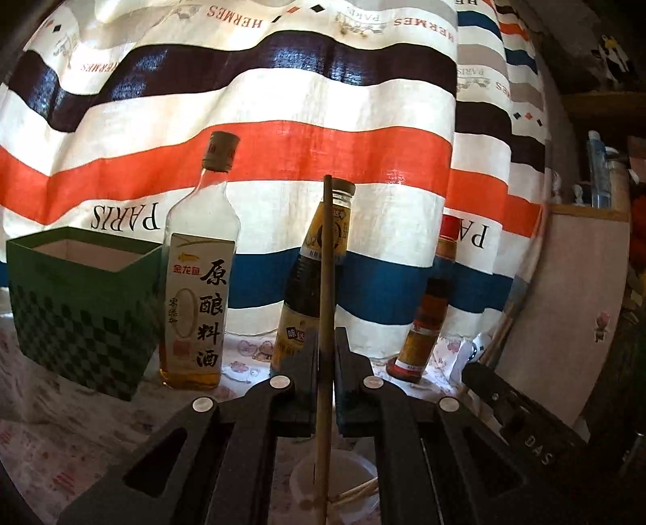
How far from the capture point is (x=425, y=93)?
0.658 feet

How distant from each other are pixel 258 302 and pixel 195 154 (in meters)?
0.180

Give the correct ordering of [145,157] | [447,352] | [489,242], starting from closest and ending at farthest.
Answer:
[145,157] < [489,242] < [447,352]

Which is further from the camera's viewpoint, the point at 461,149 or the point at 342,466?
the point at 461,149

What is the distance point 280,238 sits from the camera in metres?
0.262

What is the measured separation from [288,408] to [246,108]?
25.8cm

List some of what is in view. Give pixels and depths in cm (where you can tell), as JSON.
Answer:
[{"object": "green checkered box", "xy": [81, 307]}, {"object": "white cup", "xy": [347, 481], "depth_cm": 21.1}, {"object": "striped curtain", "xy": [283, 101], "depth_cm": 21.3}, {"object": "red-capped bottle", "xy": [428, 319], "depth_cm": 32.8}, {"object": "dark sauce bottle", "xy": [311, 283], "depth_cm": 25.7}, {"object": "board", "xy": [573, 307]}]

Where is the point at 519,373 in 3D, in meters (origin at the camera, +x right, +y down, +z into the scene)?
(0.333, 0.175, 0.291)

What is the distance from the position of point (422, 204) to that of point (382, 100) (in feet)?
0.425

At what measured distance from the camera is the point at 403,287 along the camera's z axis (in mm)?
243

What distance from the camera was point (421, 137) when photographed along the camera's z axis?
212mm

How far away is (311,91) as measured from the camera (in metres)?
0.218

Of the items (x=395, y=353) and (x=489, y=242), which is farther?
(x=489, y=242)

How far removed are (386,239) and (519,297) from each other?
28.5 centimetres

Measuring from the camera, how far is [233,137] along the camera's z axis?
188mm

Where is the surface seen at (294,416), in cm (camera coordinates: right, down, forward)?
(-0.9, 4.6, 6.8)

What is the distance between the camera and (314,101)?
0.736ft

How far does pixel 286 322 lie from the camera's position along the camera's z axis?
0.874ft
